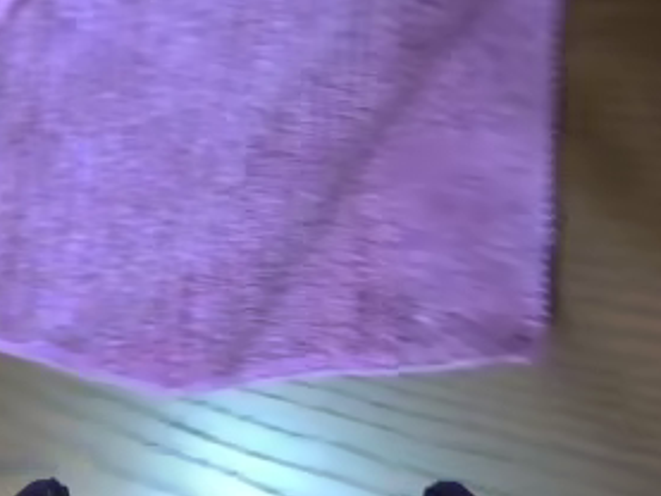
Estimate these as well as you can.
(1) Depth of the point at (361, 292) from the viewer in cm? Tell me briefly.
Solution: Depth: 20.1 cm.
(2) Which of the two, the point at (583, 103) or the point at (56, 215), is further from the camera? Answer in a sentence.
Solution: The point at (56, 215) is farther.
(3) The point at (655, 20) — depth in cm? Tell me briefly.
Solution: Somewhere near 18.4 cm.
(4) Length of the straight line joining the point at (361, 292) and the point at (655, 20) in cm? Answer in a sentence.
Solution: They're about 9.2 cm apart.
